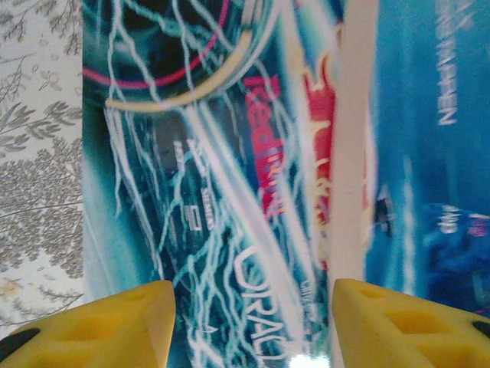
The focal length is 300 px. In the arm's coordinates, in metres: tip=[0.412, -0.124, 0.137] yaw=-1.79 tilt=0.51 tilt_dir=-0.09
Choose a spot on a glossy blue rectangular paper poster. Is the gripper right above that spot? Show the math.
Glossy blue rectangular paper poster: at (210, 95)
Going straight down, the gripper lands at: (264, 242)
Gap right in the image: about -0.037 m
Gap up in the image: about 0.106 m
Image right, in the arm's axes = (cos(yaw), sin(yaw)) = (cos(-1.79), sin(-1.79)) = (-0.217, -0.976)
Image up, in the arm's axes = (-sin(yaw), cos(yaw)) = (0.976, -0.217)
Move = gap right * image right + gap up * image up = -0.037 * (-0.217, -0.976) + 0.106 * (0.976, -0.217) = (0.111, 0.013) m
Target = tip + move = (0.412, -0.124) + (0.111, 0.013) = (0.523, -0.111) m
Length of the move = sqrt(0.111^2 + 0.013^2) = 0.112 m
Lined up (within 0.02 m)? 0.112 >= 0.02, so no
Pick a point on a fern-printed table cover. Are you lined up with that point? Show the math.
Fern-printed table cover: at (40, 30)
Going straight down, the gripper lands at: (264, 242)
Gap right in the image: about -0.171 m
Gap up in the image: about 0.166 m
Image right, in the arm's axes = (cos(yaw), sin(yaw)) = (cos(-1.79), sin(-1.79)) = (-0.217, -0.976)
Image up, in the arm's axes = (-sin(yaw), cos(yaw)) = (0.976, -0.217)
Move = gap right * image right + gap up * image up = -0.171 * (-0.217, -0.976) + 0.166 * (0.976, -0.217) = (0.199, 0.131) m
Target = tip + move = (0.412, -0.124) + (0.199, 0.131) = (0.611, 0.007) m
Length of the move = sqrt(0.199^2 + 0.131^2) = 0.238 m
Lined up (within 0.02 m)? 0.238 >= 0.02, so no
